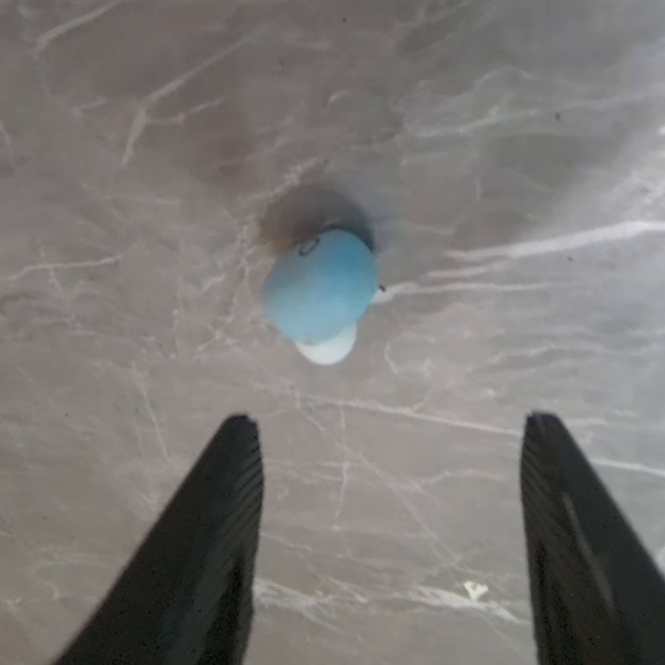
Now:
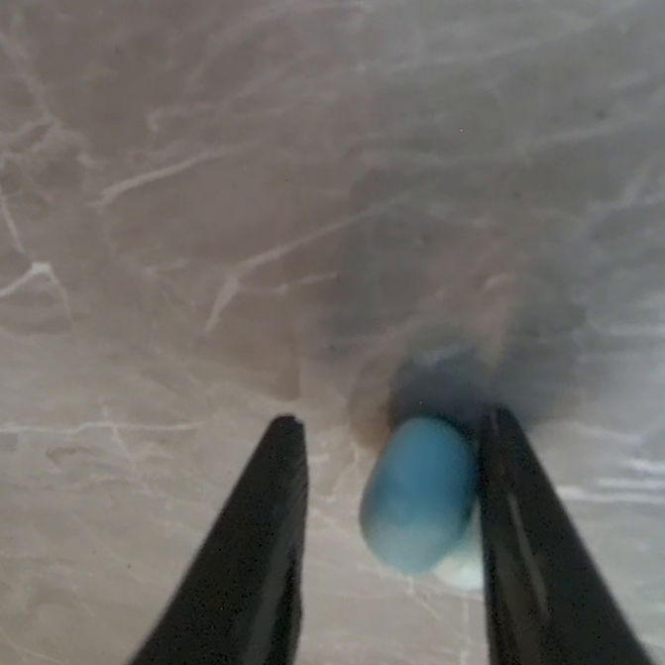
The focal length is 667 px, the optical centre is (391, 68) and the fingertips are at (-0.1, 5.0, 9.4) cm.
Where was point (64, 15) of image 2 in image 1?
out of view
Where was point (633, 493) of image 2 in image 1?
[454, 282]
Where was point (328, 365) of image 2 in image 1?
[219, 186]
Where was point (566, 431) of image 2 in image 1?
[400, 229]
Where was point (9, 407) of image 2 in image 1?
out of view
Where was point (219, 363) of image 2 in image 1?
[135, 193]
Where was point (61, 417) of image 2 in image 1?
[6, 264]
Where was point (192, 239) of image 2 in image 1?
[110, 77]
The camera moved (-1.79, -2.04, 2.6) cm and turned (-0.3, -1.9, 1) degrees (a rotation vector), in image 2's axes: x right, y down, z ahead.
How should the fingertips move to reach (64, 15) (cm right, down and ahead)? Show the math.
Match in image 1: out of view, so can't triangulate
Depth by eye ≈ 8.1 cm
Right of the camera = (x - centre x) × depth / focal length = (64 - 391) × 8.1 / 667 = -4.0 cm
Down from the camera = (y - centre y) × depth / focal length = (15 - 68) × 8.1 / 667 = -0.6 cm
From the fingertips = (right, down, depth) - fingertips = (-4.0, -0.6, 8.1) - (-0.1, 5.0, 9.4) = (-3.9, -5.6, -1.3) cm
Would closing now pinch that exact spot? no
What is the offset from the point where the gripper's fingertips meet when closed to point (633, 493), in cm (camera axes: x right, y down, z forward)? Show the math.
Match in image 1: (454, 282)
Lens distortion: small
With the camera's turn undone = (454, 282) rotated by (0.3, 1.9, -1) degrees = (480, 278)
Disparity in y = 278 - 493 = -215 px
Pixels from centre = 278 - 68 = 210 px
Depth = (focal length × move down - pixels from centre × move ahead) / disparity = (667 × (-2.04) - 210 × 2.6) / (-215) = (-1360.68 - 546) / (-215) = -1906.68 / (-215) = 8.9 cm
Right of the camera ≈ 3.2 cm
Down from the camera ≈ 5.3 cm
From the fingertips = (right, down, depth) - fingertips = (3.2, 5.3, 8.9) - (-0.1, 5.0, 9.4) = (3.3, 0.3, -0.5) cm
Would closing now pinch that exact spot? maybe
